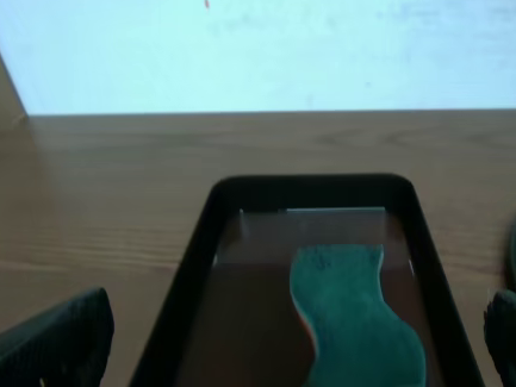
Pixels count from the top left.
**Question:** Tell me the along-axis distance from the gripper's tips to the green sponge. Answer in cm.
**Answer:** 8.7 centimeters

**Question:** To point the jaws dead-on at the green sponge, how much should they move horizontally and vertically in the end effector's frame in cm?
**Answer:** 4.2 centimeters to the right / 12.1 centimeters down

